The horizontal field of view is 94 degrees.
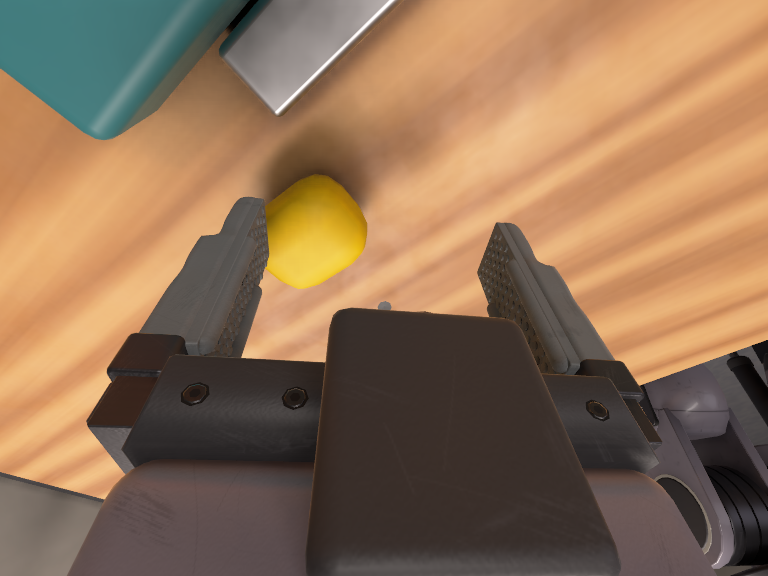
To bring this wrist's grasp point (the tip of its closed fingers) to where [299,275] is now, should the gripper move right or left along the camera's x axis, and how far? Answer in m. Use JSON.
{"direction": "left", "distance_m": 0.043}

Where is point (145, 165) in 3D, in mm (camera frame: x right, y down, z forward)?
(-128, -66, 194)

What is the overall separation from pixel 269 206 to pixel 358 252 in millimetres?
51

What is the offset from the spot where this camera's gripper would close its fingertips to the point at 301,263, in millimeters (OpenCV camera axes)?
(-40, 9, 28)

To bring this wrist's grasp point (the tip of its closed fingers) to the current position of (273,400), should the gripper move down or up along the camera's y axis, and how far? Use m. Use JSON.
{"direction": "down", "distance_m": 0.042}

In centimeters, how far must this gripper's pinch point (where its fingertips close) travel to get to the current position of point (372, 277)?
9.5

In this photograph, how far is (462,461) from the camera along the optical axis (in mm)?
40

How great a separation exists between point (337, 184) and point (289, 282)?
5.8cm

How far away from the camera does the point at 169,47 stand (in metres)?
0.120

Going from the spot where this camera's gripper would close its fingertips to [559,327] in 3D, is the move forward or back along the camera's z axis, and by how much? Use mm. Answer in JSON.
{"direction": "back", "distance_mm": 50}

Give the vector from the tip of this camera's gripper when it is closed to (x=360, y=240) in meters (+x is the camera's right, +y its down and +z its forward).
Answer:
(-0.011, -0.003, 0.030)

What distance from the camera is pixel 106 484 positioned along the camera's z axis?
0.453 metres

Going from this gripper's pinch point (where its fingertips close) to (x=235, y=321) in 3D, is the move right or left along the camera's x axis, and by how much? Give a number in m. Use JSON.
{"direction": "left", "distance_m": 0.045}

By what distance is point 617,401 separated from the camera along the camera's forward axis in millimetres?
77

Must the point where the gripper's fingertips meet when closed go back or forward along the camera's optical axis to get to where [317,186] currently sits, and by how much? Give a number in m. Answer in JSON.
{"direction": "forward", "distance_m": 0.019}

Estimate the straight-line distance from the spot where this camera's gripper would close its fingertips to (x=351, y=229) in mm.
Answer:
29

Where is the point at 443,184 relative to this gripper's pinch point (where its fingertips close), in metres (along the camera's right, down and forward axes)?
(0.036, -0.038, 0.050)

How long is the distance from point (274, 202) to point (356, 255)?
50 mm

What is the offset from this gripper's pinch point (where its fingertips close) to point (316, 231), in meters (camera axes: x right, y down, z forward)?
(-0.031, -0.006, 0.017)

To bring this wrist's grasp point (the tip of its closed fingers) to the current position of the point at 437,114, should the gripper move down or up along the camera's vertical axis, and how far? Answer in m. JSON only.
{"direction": "up", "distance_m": 0.066}
